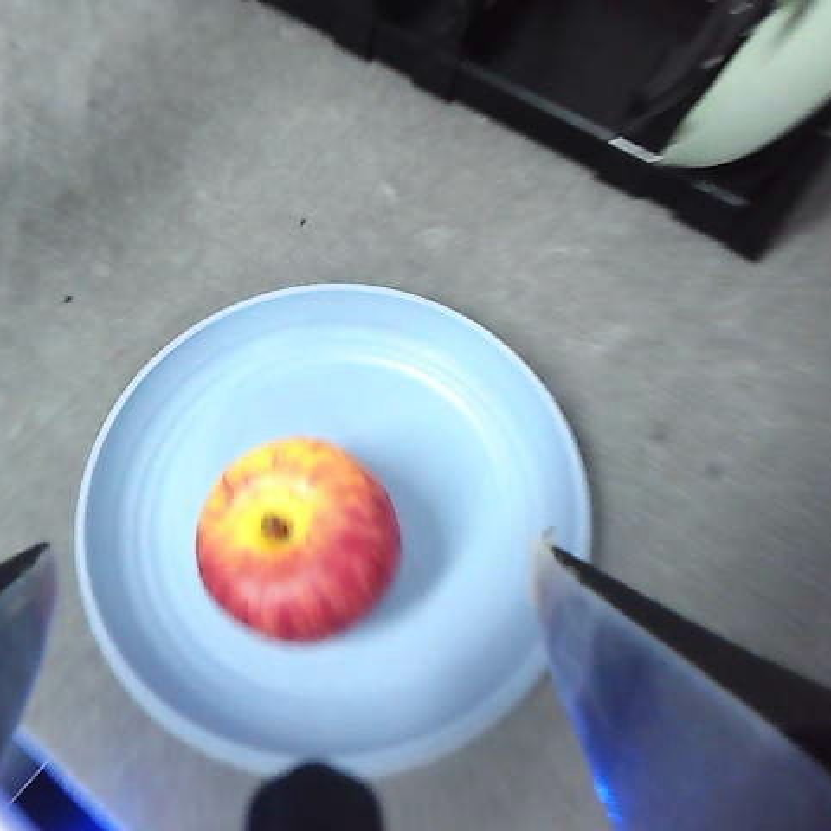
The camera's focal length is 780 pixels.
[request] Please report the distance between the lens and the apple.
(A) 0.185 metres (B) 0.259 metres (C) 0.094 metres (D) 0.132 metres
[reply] B
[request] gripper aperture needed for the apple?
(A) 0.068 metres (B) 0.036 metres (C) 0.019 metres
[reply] A
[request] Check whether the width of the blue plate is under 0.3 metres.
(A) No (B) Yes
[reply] B
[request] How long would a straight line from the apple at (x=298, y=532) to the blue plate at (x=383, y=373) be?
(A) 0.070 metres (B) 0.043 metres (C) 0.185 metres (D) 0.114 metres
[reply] D
